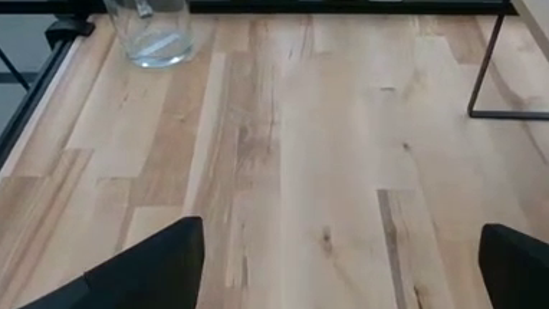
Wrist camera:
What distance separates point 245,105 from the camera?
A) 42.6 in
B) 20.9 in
B
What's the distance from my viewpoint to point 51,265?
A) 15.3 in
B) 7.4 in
A
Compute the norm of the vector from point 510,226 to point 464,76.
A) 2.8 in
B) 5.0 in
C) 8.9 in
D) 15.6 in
C
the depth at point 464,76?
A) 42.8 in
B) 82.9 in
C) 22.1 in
C
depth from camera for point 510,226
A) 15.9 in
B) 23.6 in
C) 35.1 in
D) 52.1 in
A
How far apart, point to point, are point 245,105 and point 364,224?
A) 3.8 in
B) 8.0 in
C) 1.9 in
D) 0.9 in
B
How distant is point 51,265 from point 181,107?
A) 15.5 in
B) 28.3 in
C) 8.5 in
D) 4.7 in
C
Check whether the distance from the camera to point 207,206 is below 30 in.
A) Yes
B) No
A
